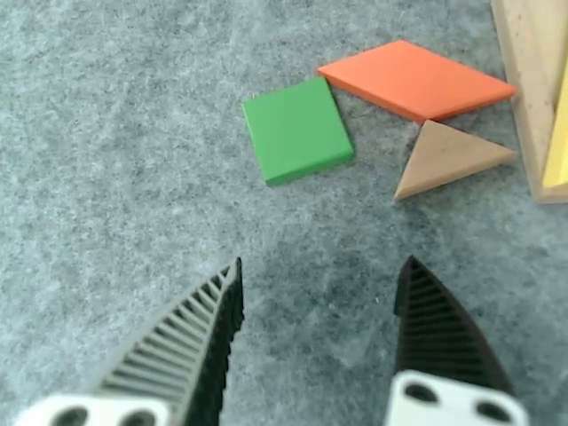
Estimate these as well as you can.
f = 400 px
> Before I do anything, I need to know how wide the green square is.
0.032 metres
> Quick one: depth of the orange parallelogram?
0.147 metres
